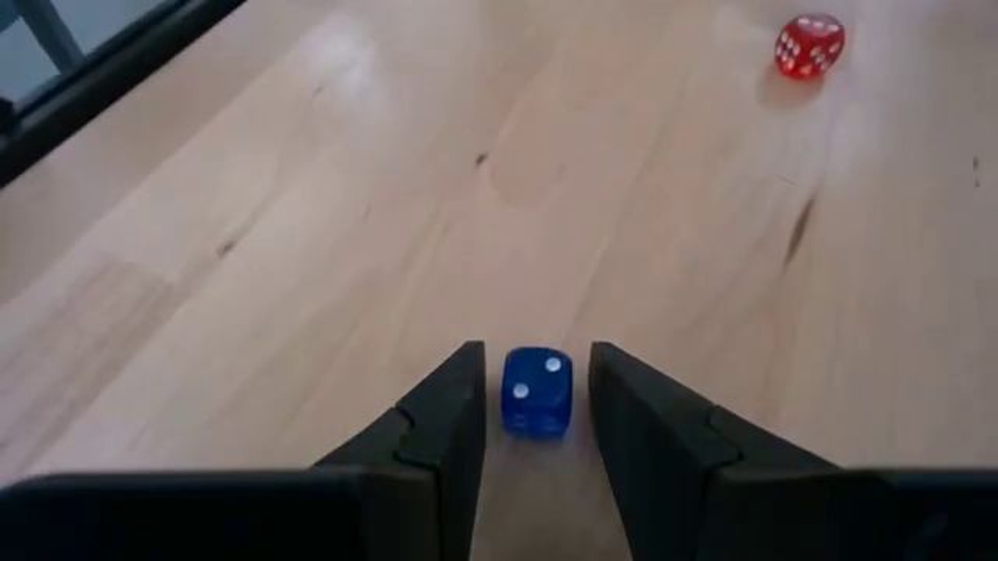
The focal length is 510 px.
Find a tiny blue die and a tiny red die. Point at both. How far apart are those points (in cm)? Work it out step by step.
Tiny blue die: pixel (538, 391), depth ≈ 9.7 cm
Tiny red die: pixel (810, 45), depth ≈ 15.4 cm
Difference across the image ≈ 12.9 cm
Depth difference = 15.4 - 9.7 = 5.7 cm
Distance = √(difference across the image² + depth difference²) = √(12.9² + 5.7²) = 14.1 cm
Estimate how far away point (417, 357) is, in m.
0.12
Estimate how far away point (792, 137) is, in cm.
15.0
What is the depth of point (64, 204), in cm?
15.9
